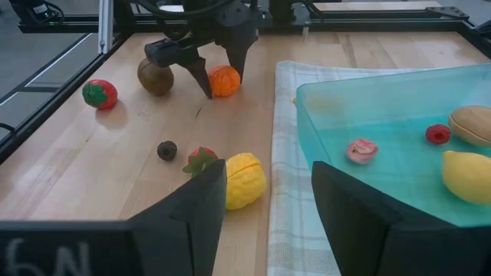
**If I draw an arrow from the gripper to the tan potato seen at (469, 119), does it point right or left?**
right

**If a robot misplaced the tan potato onto the yellow lemon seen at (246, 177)'s location, which direction in the image fixes it, right or left?**
right

**If an object at the centre and the red berry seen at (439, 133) were listed from right to left, would the red berry be listed before or after the centre object?**
before

**In top-left-origin pixel coordinates, would checking whether the y of the red berry exceeds the y of the yellow lemon return true?**
no

**If a flashlight at the red berry were aimed straight at the yellow lemon, which way across the photo would its beam point, right or left?**
left

